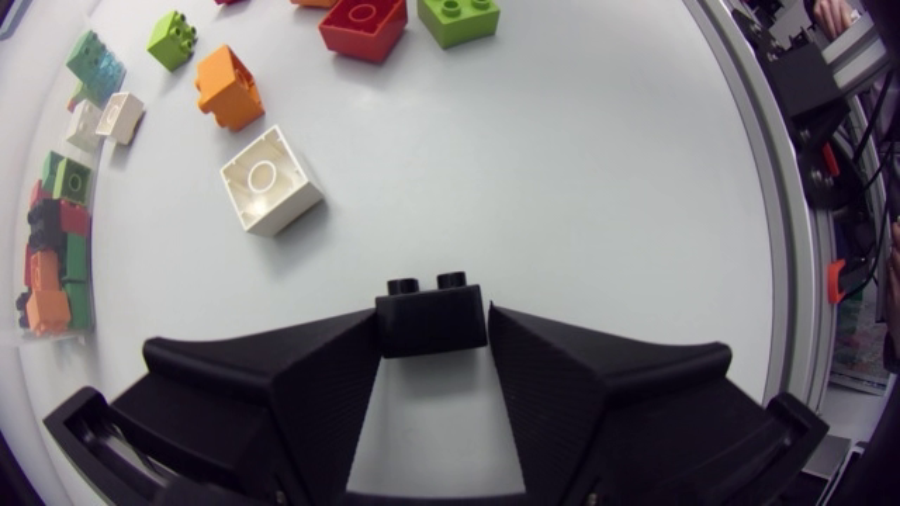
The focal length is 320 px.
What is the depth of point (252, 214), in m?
0.111
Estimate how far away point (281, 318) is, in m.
0.120
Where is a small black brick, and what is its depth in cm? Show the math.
Position in the image: (431, 312)
Endpoints: (426, 291), (434, 353)
Size in the image = √((434 - 426)² + (353 - 291)²) = 63 px
Physical size ≈ 2.1 cm
Depth = focal length × physical size / size in the image = 320 × 2.1 / 63 = 10.7 cm
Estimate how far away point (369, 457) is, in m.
0.109
